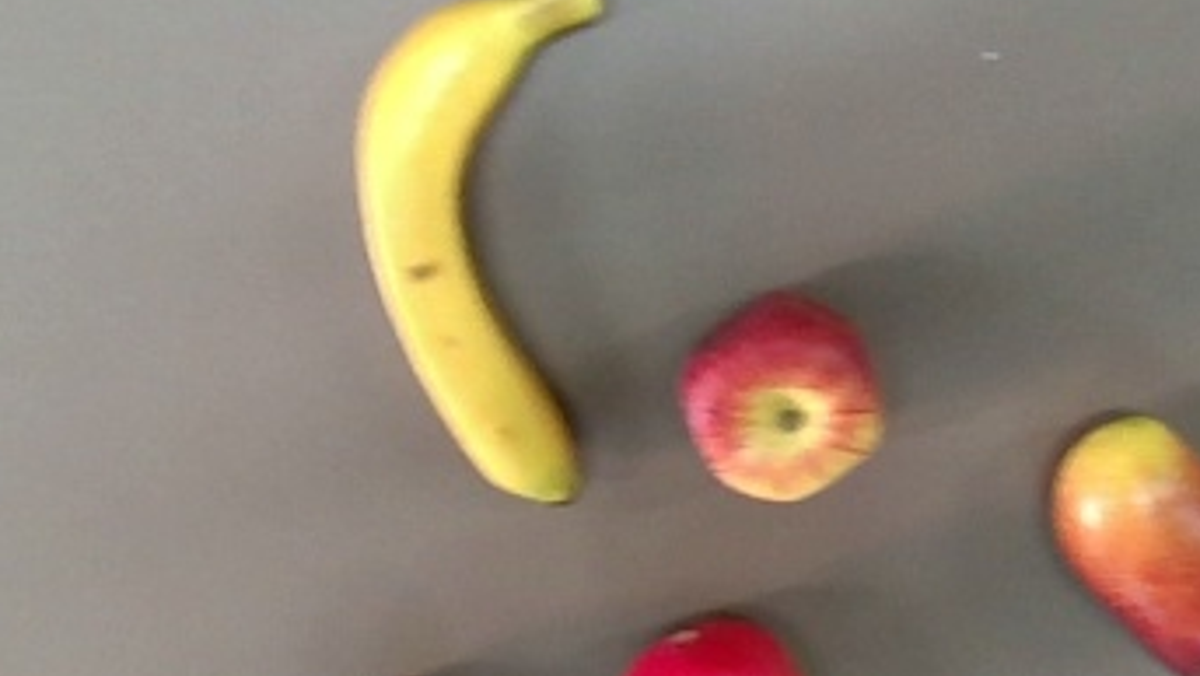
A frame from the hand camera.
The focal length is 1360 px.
Judging by the image, how wide do you think the apple @ (x=785, y=401) is?
Answer: Approximately 0.066m.
